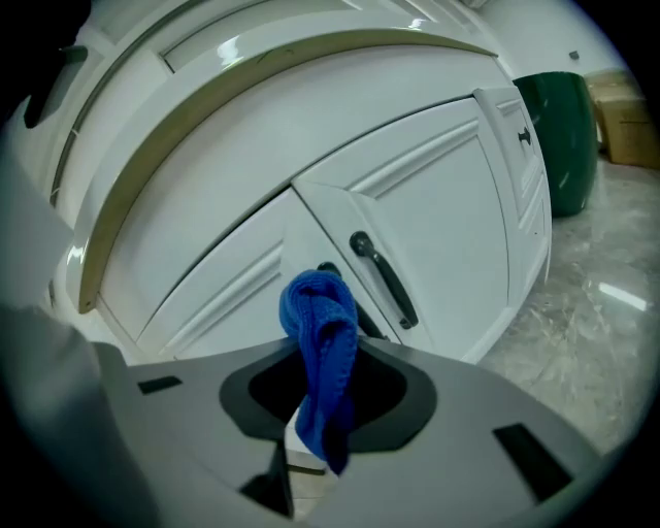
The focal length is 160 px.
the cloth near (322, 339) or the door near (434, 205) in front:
cloth
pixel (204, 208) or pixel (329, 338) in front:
pixel (329, 338)
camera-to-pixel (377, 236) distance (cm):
13.2
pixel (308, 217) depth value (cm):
11.7
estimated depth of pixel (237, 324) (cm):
13.2
